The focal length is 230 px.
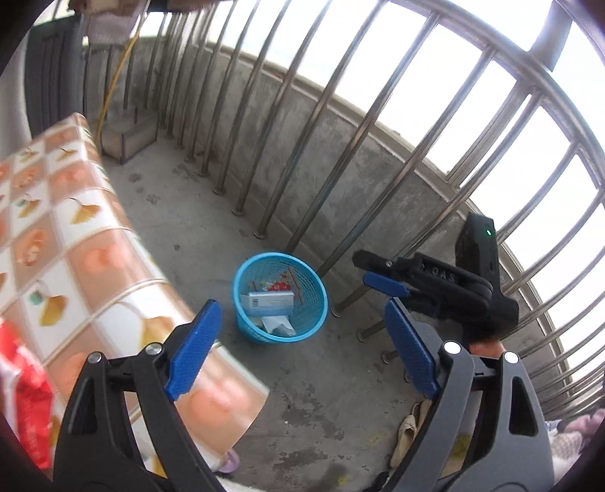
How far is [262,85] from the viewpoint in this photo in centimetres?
75.2

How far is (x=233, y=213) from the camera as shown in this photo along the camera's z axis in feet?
3.209

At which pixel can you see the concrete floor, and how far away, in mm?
(321, 379), 667 mm

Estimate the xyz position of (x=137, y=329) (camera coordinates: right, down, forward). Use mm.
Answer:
(-161, 86, 171)

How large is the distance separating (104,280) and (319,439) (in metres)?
0.716

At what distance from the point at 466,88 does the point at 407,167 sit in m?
0.284

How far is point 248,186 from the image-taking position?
0.898m

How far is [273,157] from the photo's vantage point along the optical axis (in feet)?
2.983

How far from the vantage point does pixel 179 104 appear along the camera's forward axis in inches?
39.50

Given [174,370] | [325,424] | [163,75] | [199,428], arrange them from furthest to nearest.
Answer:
[163,75] → [325,424] → [199,428] → [174,370]

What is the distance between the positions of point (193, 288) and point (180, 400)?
0.607 metres

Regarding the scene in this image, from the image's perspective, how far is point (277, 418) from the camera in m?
0.535

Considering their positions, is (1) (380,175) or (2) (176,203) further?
(2) (176,203)

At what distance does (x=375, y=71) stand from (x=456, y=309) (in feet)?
2.018

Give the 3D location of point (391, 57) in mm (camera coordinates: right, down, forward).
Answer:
(233, -481, 438)

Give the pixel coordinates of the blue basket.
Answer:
(242, 288)

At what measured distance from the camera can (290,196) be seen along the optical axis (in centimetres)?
94.6

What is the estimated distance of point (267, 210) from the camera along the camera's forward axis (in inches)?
34.39

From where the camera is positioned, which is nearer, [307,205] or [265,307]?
[265,307]

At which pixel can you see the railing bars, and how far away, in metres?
(345,158), 0.608 metres
